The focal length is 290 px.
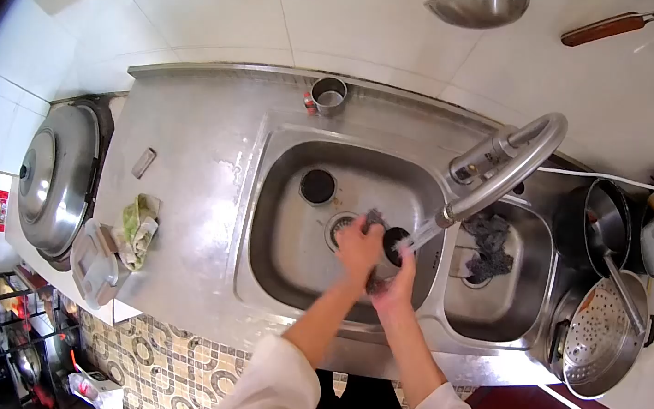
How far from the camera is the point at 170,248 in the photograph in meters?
0.575

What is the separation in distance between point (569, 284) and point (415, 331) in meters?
0.506

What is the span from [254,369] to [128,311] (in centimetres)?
86.1

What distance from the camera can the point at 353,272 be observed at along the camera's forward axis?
431mm

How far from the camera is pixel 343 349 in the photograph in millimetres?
560

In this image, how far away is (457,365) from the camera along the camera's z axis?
51.0cm

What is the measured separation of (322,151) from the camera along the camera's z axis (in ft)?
2.344

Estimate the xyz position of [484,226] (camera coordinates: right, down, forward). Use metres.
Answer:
(0.403, 0.049, 0.650)

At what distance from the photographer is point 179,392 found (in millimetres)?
1276

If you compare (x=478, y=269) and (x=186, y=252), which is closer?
(x=186, y=252)

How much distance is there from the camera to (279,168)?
2.340ft

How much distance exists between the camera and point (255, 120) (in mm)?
594

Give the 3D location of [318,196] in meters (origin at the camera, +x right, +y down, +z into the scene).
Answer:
(-0.018, -0.017, 0.623)

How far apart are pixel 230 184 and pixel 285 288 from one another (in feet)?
1.027

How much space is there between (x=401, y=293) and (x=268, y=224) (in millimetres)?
415

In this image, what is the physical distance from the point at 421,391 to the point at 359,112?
1.789 ft

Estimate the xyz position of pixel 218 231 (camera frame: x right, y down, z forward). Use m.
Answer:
(-0.230, 0.050, 0.570)

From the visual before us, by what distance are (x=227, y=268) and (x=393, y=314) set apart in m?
0.347

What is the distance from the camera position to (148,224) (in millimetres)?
551

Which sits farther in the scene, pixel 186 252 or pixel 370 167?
pixel 370 167
